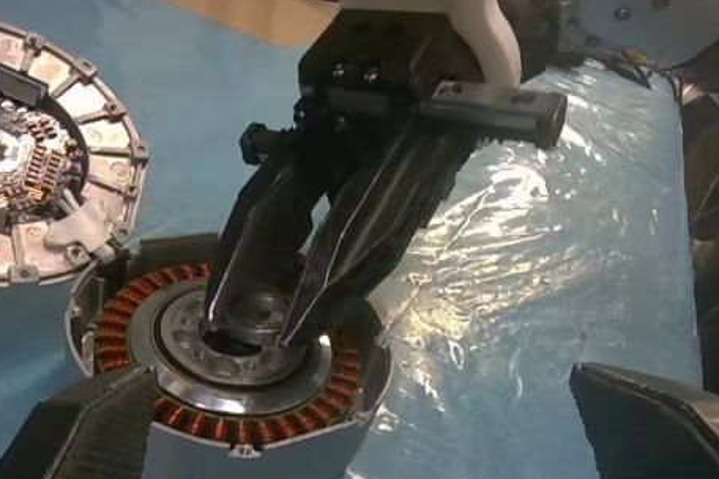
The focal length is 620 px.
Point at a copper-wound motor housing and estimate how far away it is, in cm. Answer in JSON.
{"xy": [256, 426], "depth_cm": 16.0}
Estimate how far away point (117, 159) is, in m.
0.203
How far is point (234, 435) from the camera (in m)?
0.157
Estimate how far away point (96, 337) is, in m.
0.171
